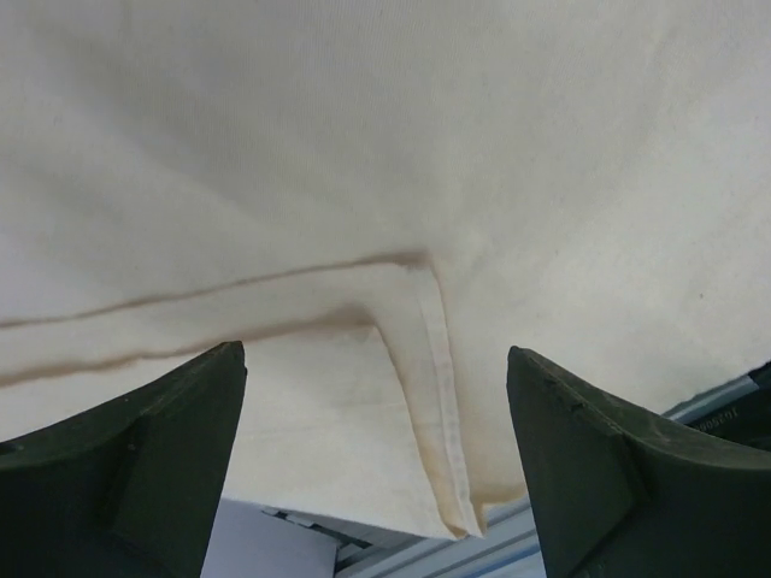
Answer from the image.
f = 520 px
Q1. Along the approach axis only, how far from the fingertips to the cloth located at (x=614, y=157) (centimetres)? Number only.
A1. 5.3

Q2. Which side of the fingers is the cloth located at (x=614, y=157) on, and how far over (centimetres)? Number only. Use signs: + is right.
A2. 7.5

